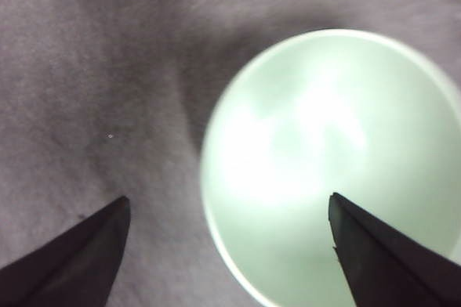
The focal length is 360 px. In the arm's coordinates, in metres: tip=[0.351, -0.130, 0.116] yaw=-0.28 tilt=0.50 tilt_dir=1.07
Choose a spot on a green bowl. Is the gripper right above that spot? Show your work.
Green bowl: at (337, 110)
Spot straight below the gripper: (221, 194)
Gap right in the picture ≈ 0.072 m
Gap up in the picture ≈ 0.046 m
Picture right, in the arm's axes = (cos(yaw), sin(yaw)) = (cos(-0.28), sin(-0.28)) = (0.961, -0.276)
Picture up, in the arm's axes = (-sin(yaw), cos(yaw)) = (0.276, 0.961)
Move = gap right × picture right + gap up × picture up = 0.072 × (0.961, -0.276) + 0.046 × (0.276, 0.961) = (0.082, 0.024) m
Goal = tip + move = (0.351, -0.130) + (0.082, 0.024) = (0.433, -0.106) m
Length of the move = √(0.082² + 0.024²) = 0.085 m
Lined up (within 0.02 m)? 0.085 ≥ 0.02, so no
